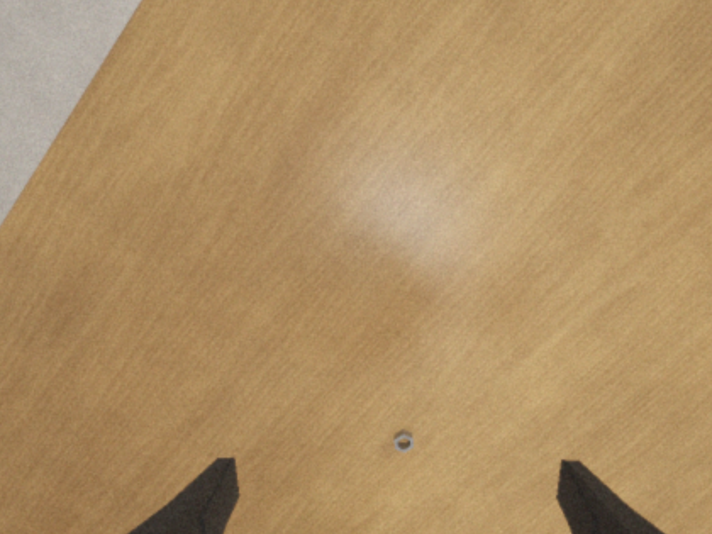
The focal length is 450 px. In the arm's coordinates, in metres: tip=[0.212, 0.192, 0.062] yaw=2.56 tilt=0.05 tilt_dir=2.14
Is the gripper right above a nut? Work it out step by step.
Nut: pixel (404, 436)
Going straight down, the gripper lands at: (388, 351)
Error right in the picture ≈ 0.007 m
Error up in the picture ≈ -0.045 m
Picture right, in the arm's axes = (cos(yaw), sin(yaw)) = (cos(2.56), sin(2.56)) = (-0.836, 0.549)
Picture up, in the arm's axes = (-sin(yaw), cos(yaw)) = (-0.549, -0.836)
Move = error right * picture right + error up * picture up = 0.007 * (-0.836, 0.549) + (-0.045) * (-0.549, -0.836) = (0.019, 0.041) m
New position = tip + move = (0.212, 0.192) + (0.019, 0.041) = (0.231, 0.233) m
Distance to move = sqrt(0.019^2 + 0.041^2) = 0.045 m
Lined up (within 0.02 m)? 0.045 >= 0.02, so no
